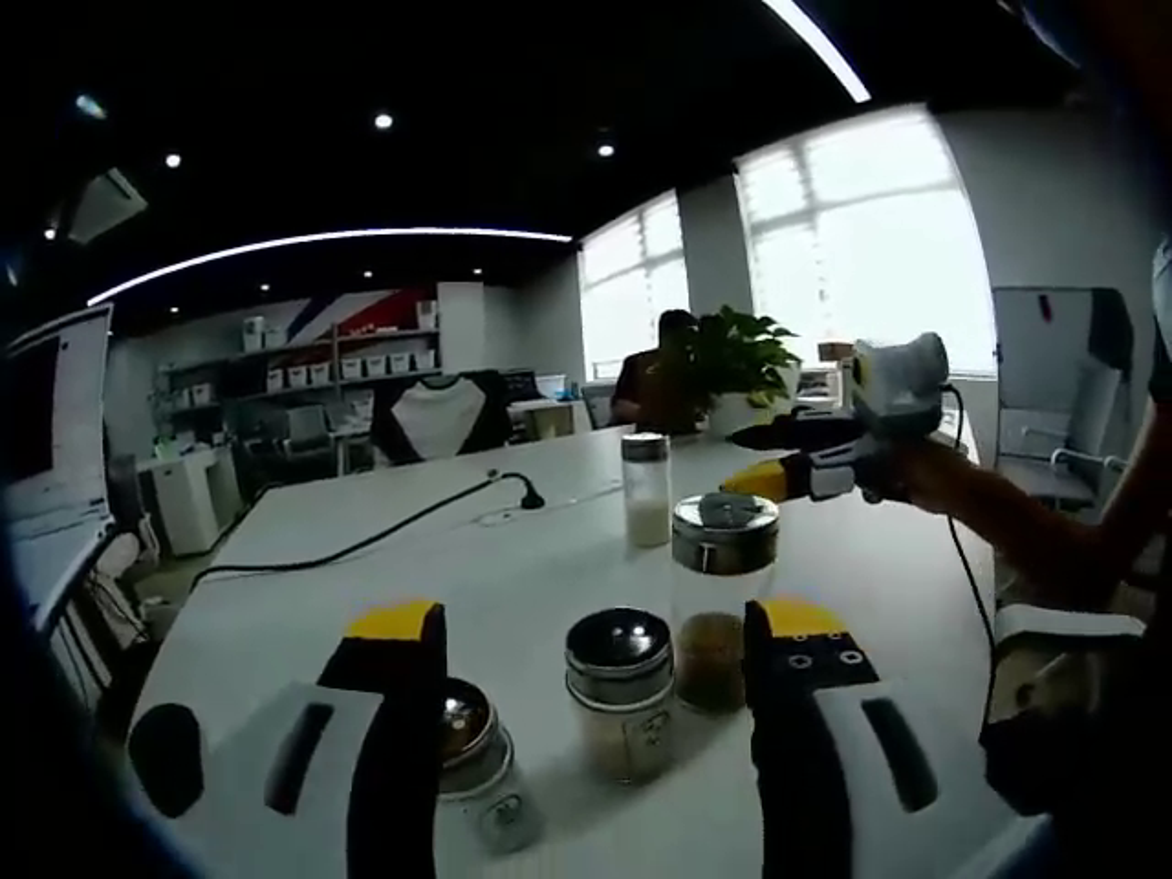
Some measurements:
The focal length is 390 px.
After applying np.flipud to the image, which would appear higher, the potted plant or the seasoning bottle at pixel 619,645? the seasoning bottle
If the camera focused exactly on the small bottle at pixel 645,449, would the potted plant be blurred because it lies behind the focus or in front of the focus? behind the focus
